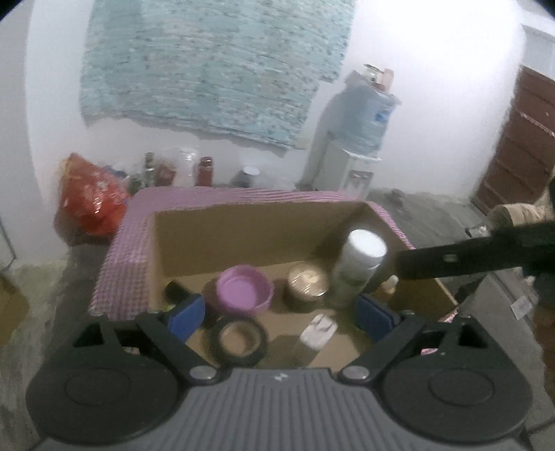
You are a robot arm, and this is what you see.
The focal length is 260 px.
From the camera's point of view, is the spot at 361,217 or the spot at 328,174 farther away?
the spot at 328,174
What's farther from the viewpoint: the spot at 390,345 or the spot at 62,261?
the spot at 62,261
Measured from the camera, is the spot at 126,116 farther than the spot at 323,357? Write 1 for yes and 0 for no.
1
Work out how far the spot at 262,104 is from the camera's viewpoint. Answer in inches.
about 52.8 inches
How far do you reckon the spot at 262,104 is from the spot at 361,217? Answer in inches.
about 47.2 inches
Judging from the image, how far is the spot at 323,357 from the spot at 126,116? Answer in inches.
about 57.0 inches
